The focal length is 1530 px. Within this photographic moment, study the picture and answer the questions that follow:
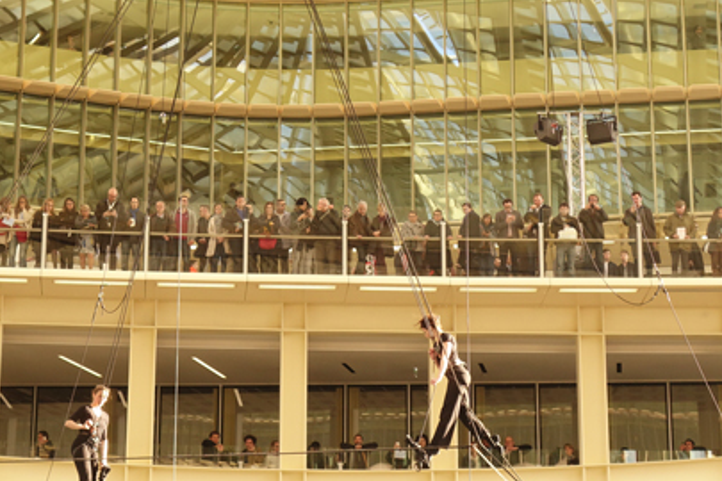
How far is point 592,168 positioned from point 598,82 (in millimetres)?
1931

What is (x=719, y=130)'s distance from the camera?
1320 inches

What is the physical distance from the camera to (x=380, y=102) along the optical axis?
34323 mm

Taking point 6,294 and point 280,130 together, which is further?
point 280,130

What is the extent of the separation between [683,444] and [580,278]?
21.8 feet

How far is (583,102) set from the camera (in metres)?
33.8

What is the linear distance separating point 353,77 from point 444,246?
824 centimetres

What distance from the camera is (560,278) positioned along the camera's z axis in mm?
27350

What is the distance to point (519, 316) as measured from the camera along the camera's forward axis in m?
28.5

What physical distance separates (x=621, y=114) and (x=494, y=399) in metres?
6.83

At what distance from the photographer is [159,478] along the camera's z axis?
1053 inches

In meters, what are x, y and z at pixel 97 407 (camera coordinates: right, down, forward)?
(-3.06, 1.94, 17.67)

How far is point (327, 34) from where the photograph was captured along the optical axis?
34.7 m

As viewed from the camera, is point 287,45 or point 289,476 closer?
point 289,476

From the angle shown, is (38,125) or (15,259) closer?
(15,259)

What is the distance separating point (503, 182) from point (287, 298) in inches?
312

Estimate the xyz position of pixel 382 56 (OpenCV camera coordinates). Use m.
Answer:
(0.49, -4.20, 34.65)

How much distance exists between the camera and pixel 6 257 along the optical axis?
26.4 meters

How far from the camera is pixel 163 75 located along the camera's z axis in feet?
112

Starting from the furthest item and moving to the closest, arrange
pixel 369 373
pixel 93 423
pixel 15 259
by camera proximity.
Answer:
pixel 369 373 → pixel 15 259 → pixel 93 423

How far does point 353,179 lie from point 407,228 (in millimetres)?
6158

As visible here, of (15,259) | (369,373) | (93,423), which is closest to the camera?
(93,423)

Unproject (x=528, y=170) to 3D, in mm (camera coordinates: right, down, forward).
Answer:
(3700, -1565, 34005)
